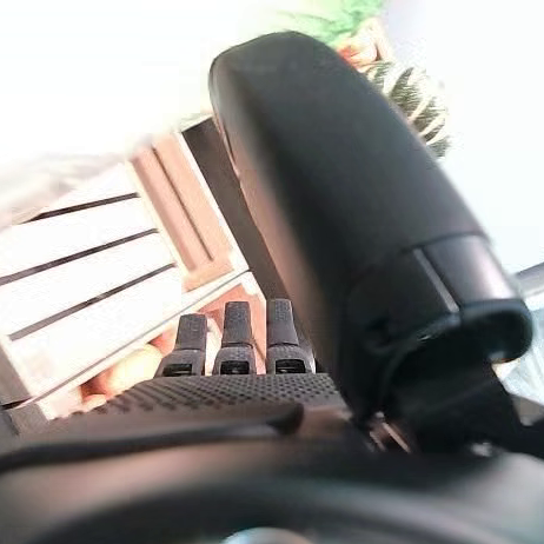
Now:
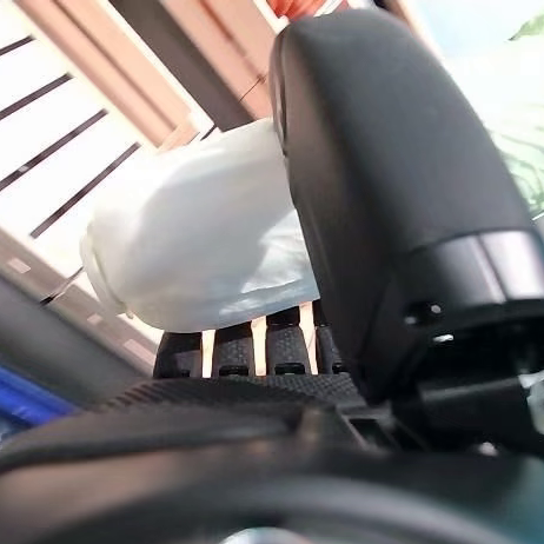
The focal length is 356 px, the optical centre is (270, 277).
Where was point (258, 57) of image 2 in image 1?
hidden
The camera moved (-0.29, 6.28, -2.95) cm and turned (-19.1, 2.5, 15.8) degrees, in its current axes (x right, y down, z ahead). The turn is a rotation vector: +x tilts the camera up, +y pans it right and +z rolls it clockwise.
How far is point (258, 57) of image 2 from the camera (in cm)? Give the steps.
In image 1: hidden, so can't triangulate
Depth ≈ 54.6 cm
